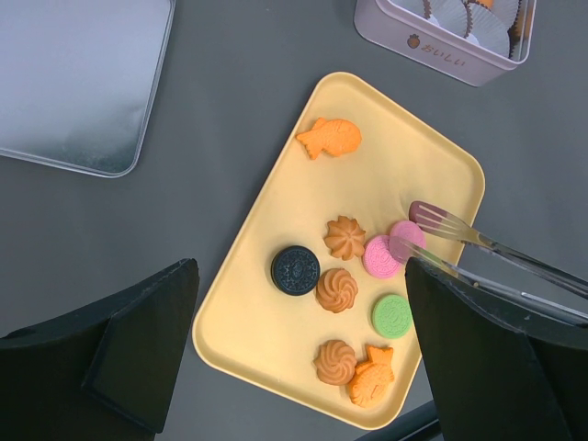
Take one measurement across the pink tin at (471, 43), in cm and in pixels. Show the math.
Real size ≈ 16.8 cm
Edges: (373, 43), (530, 43)
Apparent size = 530 - 373 = 157 px
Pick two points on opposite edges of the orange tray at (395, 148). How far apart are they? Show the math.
Real size ≈ 30.7 cm
Edges: (281, 395), (419, 120)
Apparent size = √((419 - 281)² + (395 - 120)²) = 308 px
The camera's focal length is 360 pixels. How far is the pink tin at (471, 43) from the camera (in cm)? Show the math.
Depth = focal length · real size / apparent size = 360 · 16.8 / 157 = 38.5 cm
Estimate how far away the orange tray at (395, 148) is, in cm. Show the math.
Depth = focal length · real size / apparent size = 360 · 30.7 / 308 = 35.9 cm
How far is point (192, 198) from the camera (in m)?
0.316
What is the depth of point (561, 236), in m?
0.445
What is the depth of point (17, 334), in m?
0.073
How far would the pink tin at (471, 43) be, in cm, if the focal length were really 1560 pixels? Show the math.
Depth = focal length · real size / apparent size = 1560 · 16.8 / 157 = 166.9 cm
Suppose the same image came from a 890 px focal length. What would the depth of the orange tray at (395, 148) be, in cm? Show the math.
Depth = focal length · real size / apparent size = 890 · 30.7 / 308 = 88.7 cm
